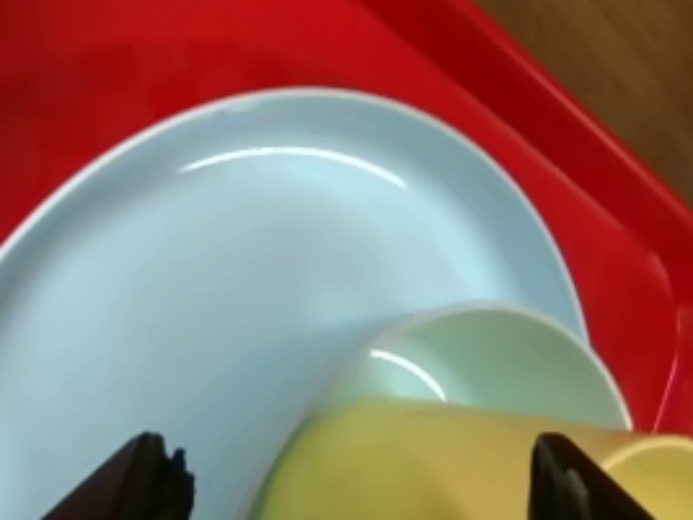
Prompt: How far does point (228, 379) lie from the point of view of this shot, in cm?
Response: It's about 19.7 cm away.

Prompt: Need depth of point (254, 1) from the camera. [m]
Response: I'd estimate 0.198 m.

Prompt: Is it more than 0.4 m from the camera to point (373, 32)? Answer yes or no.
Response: no

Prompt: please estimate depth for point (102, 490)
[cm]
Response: About 8.0 cm from the camera.

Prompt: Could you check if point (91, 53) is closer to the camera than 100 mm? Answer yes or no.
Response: no

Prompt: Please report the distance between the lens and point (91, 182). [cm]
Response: Close to 16.3 cm.

